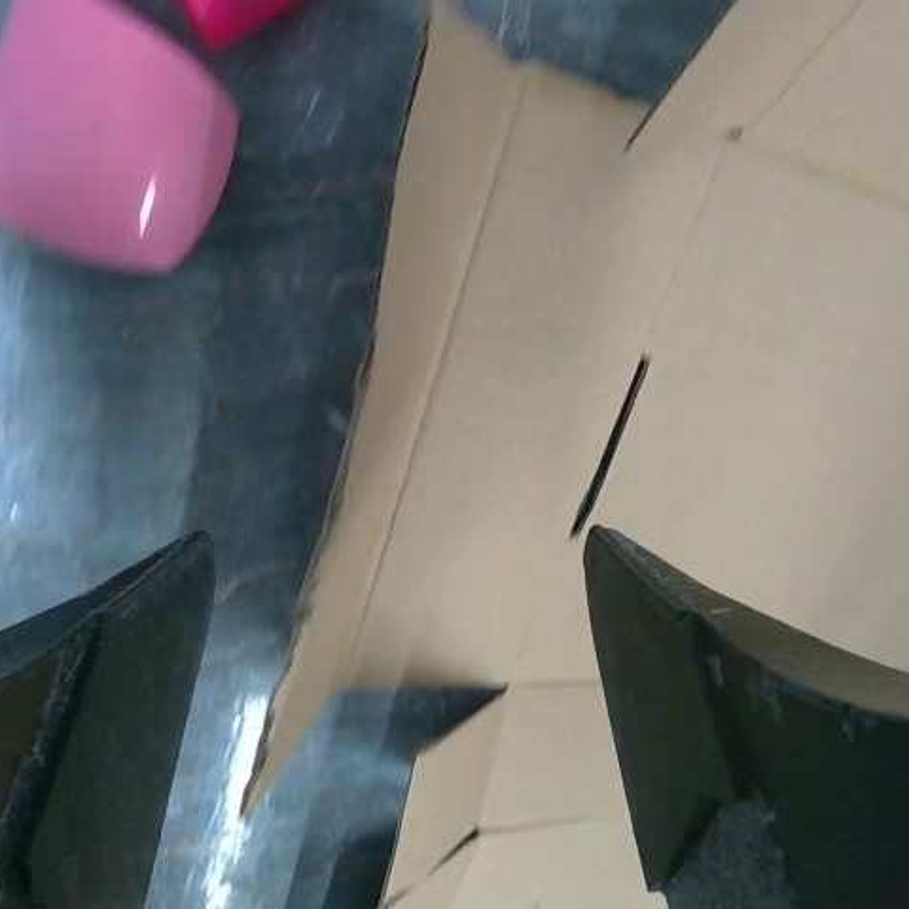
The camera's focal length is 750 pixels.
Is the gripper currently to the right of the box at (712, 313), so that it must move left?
Nope
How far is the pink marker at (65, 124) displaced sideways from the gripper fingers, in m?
0.057 m left
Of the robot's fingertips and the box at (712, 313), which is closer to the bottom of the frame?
The robot's fingertips
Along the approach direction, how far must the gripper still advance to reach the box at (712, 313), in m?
Roughly 0.092 m
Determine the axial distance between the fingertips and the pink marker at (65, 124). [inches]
Roughly 1.7 in
